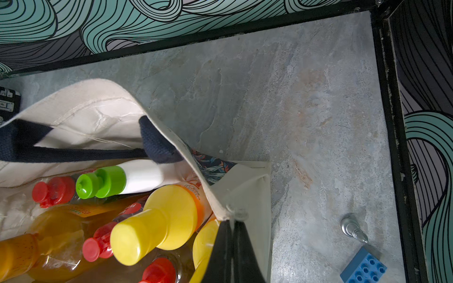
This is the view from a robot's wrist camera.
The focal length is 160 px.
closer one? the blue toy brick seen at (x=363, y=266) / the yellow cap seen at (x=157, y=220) Going with the yellow cap.
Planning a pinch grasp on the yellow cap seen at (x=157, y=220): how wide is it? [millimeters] It's about 30 millimeters across.
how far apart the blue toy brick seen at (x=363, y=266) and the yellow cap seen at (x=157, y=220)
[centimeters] It's about 33.3 centimeters.
